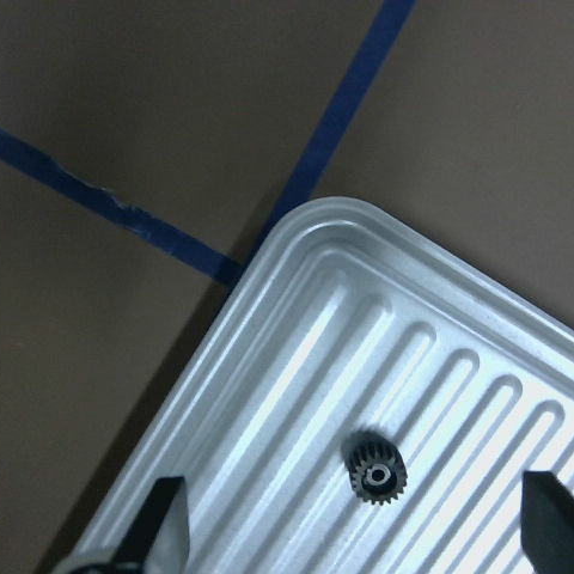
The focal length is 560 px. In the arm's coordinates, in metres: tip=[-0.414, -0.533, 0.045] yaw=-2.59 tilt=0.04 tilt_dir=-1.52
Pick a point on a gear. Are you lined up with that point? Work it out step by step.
Gear: pixel (374, 460)
Going straight down, the gripper lands at: (338, 427)
Error right in the picture: about 0.013 m
Error up in the picture: about -0.009 m
Picture right, in the arm's axes = (cos(yaw), sin(yaw)) = (cos(-2.59), sin(-2.59)) = (-0.852, -0.524)
Picture up, in the arm's axes = (-sin(yaw), cos(yaw)) = (0.524, -0.852)
Move = error right * picture right + error up * picture up = 0.013 * (-0.852, -0.524) + (-0.009) * (0.524, -0.852) = (-0.016, 0.001) m
Goal = tip + move = (-0.414, -0.533) + (-0.016, 0.001) = (-0.430, -0.532) m
Length of the move = sqrt((-0.016)^2 + 0.001^2) = 0.016 m
Lined up (within 0.02 m)? 0.016 < 0.02, so yes
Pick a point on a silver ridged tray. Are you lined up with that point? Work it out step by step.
Silver ridged tray: pixel (353, 328)
Going straight down, the gripper lands at: (338, 427)
Error right in the picture: about 0.007 m
Error up in the picture: about 0.038 m
Picture right, in the arm's axes = (cos(yaw), sin(yaw)) = (cos(-2.59), sin(-2.59)) = (-0.852, -0.524)
Picture up, in the arm's axes = (-sin(yaw), cos(yaw)) = (0.524, -0.852)
Move = error right * picture right + error up * picture up = 0.007 * (-0.852, -0.524) + 0.038 * (0.524, -0.852) = (0.014, -0.036) m
Goal = tip + move = (-0.414, -0.533) + (0.014, -0.036) = (-0.400, -0.569) m
Length of the move = sqrt(0.014^2 + (-0.036)^2) = 0.039 m
Lined up (within 0.02 m)? 0.039 >= 0.02, so no
